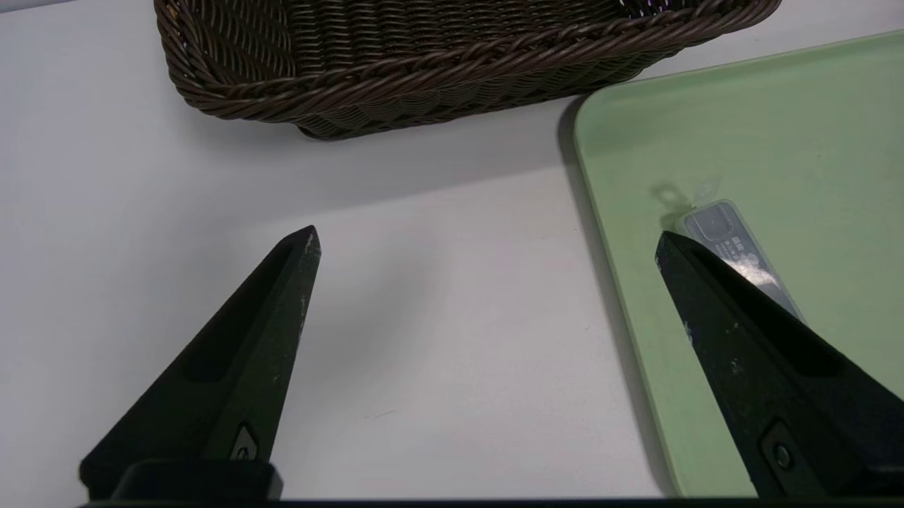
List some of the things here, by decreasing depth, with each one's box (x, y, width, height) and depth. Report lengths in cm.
- brown wicker basket: [155, 0, 626, 139], 31.0 cm
- green tray: [574, 32, 330, 464], 29.3 cm

